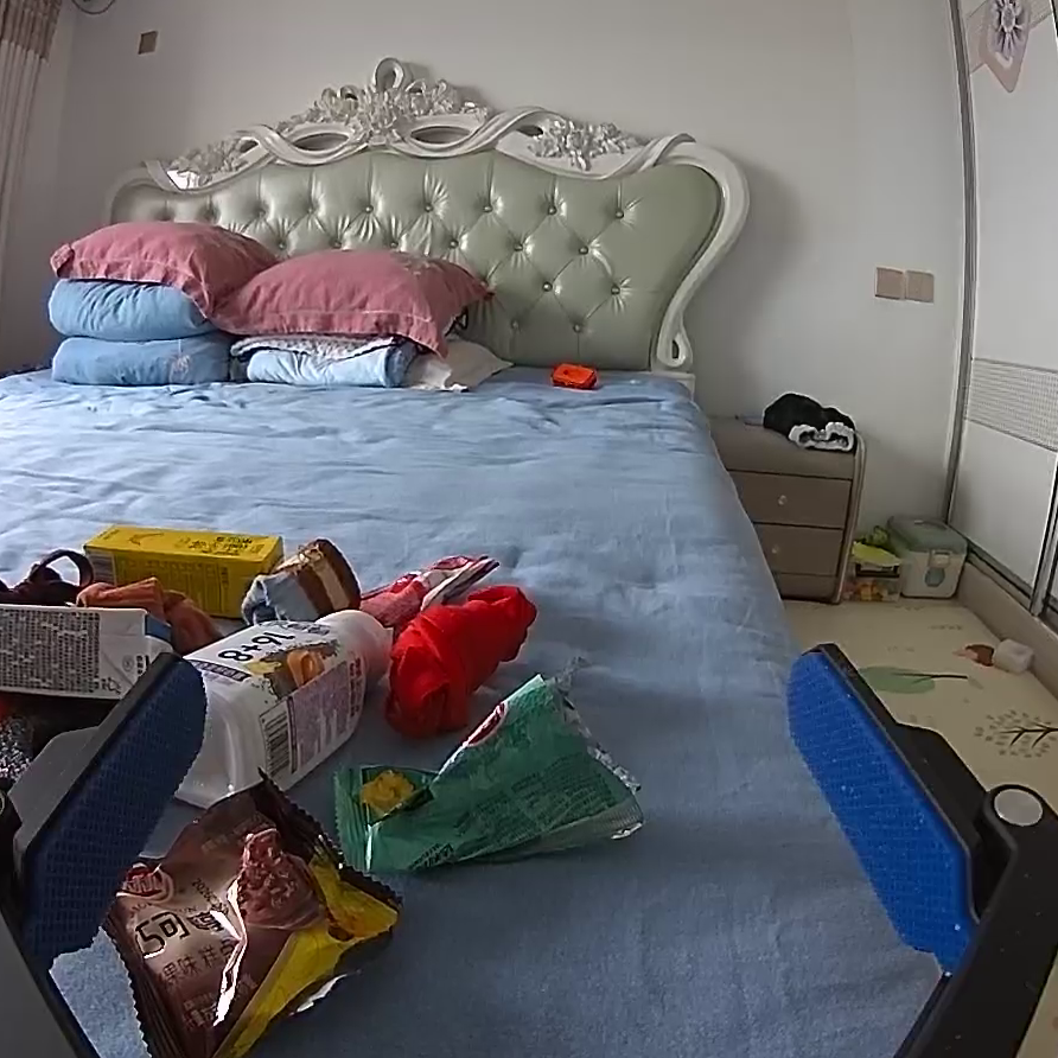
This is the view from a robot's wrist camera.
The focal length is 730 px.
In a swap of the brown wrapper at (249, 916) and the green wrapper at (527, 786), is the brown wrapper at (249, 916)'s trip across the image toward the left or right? right
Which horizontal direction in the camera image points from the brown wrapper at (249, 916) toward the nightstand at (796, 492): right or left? right
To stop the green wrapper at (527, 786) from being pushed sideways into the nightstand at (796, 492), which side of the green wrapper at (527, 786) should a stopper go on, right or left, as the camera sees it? right
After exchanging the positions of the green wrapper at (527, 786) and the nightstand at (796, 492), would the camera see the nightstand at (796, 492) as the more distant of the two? no
